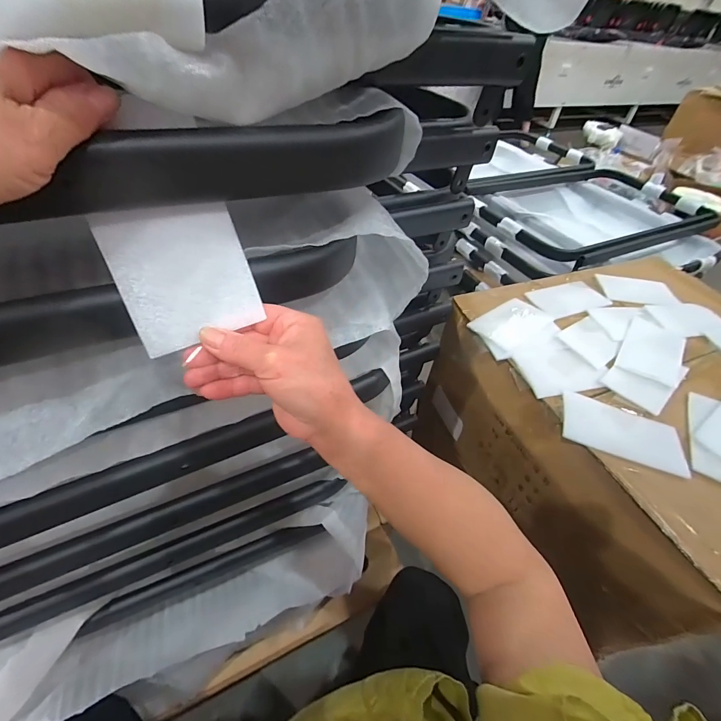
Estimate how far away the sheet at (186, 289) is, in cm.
23.5
